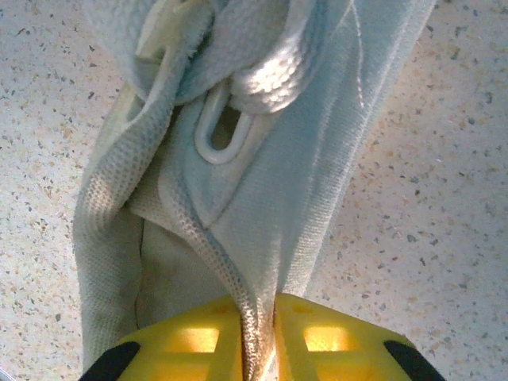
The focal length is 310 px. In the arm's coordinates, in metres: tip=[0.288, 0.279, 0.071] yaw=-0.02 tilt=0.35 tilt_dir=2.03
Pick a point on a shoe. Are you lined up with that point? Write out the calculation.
Shoe: pixel (242, 115)
Where the gripper would land: (259, 309)
Error right in the image ≈ -0.002 m
Error up in the image ≈ 0.055 m
Image right, in the arm's axes = (cos(yaw), sin(yaw)) = (cos(-0.02), sin(-0.02)) = (1.000, -0.020)
Image up, in the arm's axes = (-sin(yaw), cos(yaw)) = (0.020, 1.000)
Move = error right × image right + error up × image up = -0.002 × (1.000, -0.020) + 0.055 × (0.020, 1.000) = (-0.001, 0.055) m
Goal = tip + move = (0.288, 0.279) + (-0.001, 0.055) = (0.287, 0.334) m
Distance to move = √((-0.001)² + 0.055²) = 0.055 m
Lined up (within 0.02 m)? 0.055 ≥ 0.02, so no
